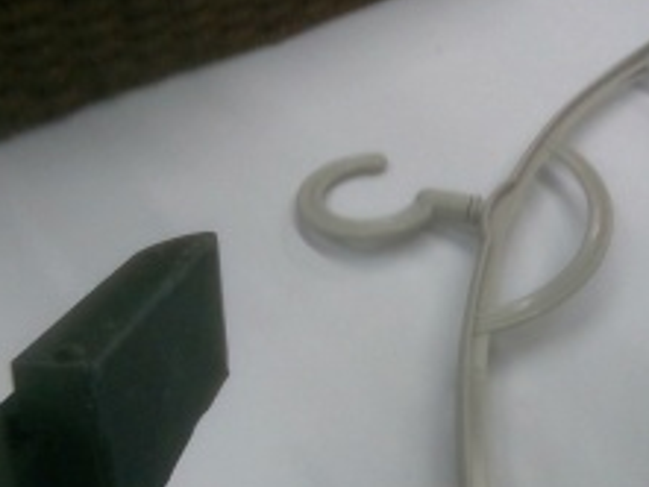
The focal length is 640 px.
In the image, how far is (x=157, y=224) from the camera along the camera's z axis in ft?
0.95

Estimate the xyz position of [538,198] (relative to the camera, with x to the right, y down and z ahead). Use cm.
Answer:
(9.9, -2.1, 28.5)

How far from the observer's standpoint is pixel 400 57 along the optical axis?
374 mm

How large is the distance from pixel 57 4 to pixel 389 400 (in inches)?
9.41

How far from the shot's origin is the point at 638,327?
23.3cm

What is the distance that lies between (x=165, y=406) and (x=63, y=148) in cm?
27.9

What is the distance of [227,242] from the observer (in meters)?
0.28

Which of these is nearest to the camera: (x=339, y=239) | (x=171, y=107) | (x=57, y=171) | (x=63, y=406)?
(x=63, y=406)

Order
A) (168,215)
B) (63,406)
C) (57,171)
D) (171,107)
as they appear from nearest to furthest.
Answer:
(63,406), (168,215), (57,171), (171,107)

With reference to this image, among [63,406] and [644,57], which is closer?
[63,406]

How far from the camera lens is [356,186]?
299 mm

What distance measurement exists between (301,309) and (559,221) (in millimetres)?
120

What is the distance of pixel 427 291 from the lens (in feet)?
0.83

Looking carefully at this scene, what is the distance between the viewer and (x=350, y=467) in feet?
0.68

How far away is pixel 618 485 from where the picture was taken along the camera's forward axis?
0.19m

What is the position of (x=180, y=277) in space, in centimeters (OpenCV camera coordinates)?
(-1.8, 0.4, 8.6)

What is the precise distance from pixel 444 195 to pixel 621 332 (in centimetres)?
9.0

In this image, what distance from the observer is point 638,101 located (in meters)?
0.33

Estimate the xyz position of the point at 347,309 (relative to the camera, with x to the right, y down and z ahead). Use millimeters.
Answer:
(10, 25, 250)

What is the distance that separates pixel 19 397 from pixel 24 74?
0.29m

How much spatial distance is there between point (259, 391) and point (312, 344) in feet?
0.08

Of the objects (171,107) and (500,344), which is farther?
(171,107)

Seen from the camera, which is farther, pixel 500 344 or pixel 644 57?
pixel 644 57
